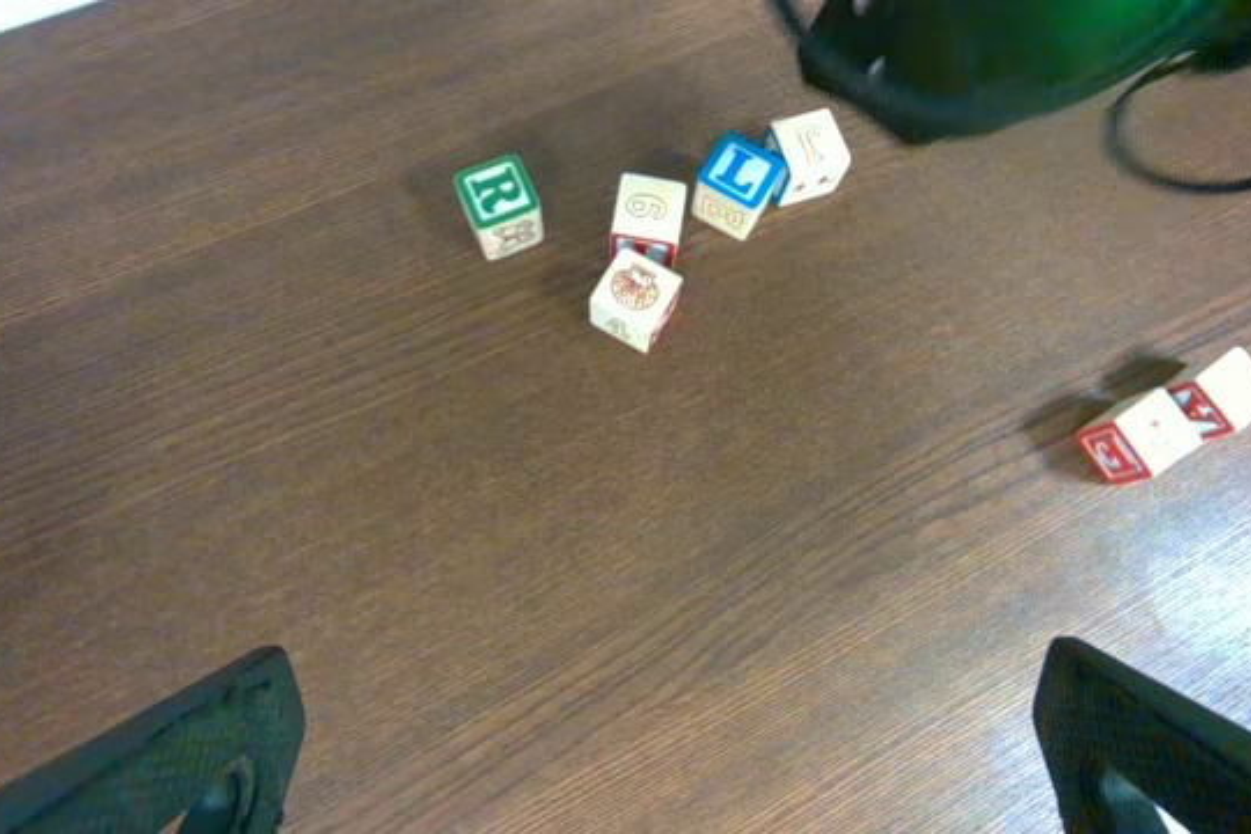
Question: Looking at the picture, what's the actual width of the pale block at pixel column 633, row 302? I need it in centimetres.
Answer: 3.4 cm

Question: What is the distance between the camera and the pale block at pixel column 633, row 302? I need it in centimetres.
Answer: 32.2 cm

